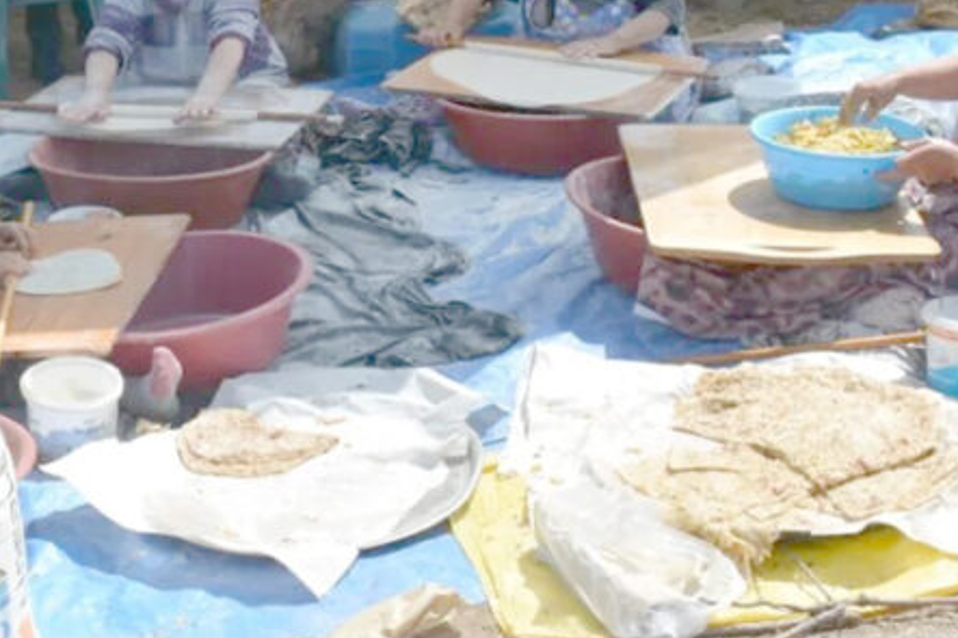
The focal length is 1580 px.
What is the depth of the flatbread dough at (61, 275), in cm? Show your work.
Edges: (15, 282), (122, 271)
True size: about 24.1 cm
Size in pixels = sqrt((122 - 15)^2 + (282 - 271)^2) = 108 px
Depth = focal length * true size / size in pixels = 1580 * 24.1 / 108 = 352.6 cm
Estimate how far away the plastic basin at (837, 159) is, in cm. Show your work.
Edges: (755, 117), (922, 139)
True size: about 37.7 cm
Size in pixels = sqrt((922 - 755)^2 + (139 - 117)^2) = 168 px
Depth = focal length * true size / size in pixels = 1580 * 37.7 / 168 = 354.6 cm
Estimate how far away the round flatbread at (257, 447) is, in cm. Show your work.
Edges: (177, 442), (338, 442)
True size: about 32.6 cm
Size in pixels = 338 - 177 = 161 px
Depth = focal length * true size / size in pixels = 1580 * 32.6 / 161 = 319.9 cm
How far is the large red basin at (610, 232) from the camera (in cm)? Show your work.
Edges: (594, 160), (628, 294)
True size: about 35.7 cm
Size in pixels = sqrt((628 - 594)^2 + (294 - 160)^2) = 138 px
Depth = focal length * true size / size in pixels = 1580 * 35.7 / 138 = 408.7 cm
